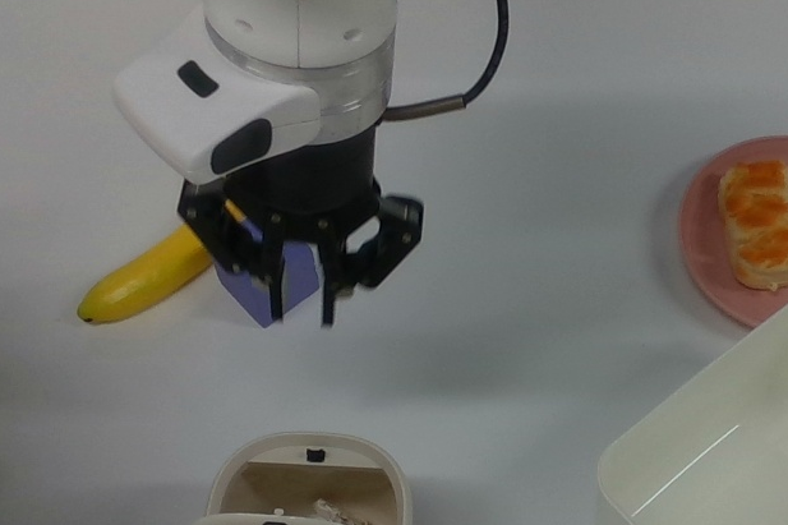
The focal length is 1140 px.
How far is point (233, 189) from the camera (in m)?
0.617
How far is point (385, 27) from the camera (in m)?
0.515
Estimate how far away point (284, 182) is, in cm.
57.3
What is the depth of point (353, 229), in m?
0.639
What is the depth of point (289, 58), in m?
0.498
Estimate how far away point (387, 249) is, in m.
0.651
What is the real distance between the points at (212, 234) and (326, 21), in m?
0.192
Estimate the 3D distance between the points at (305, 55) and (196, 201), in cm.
15.9
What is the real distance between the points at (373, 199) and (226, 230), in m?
0.092
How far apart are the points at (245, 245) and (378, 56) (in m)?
0.188
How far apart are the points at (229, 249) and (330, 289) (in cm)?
6.5
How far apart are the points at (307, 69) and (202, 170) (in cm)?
6.5
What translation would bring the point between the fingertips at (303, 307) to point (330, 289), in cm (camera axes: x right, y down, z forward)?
2.2, -0.8, -3.3
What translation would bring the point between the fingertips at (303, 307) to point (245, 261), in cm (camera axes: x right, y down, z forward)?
-2.6, -2.4, -4.6
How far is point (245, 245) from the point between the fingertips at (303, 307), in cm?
6.3
